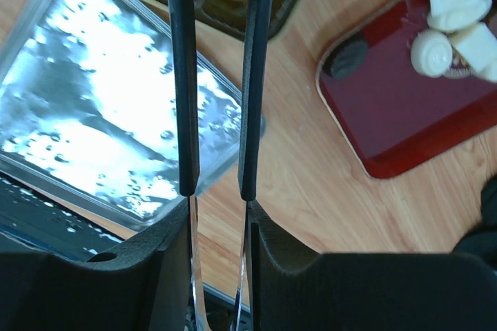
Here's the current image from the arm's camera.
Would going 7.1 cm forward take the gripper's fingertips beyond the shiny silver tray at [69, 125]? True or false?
False.
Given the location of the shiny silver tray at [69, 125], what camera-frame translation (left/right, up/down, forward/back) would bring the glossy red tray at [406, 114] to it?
Left 29.5 cm, down 1.5 cm and back 3.3 cm.
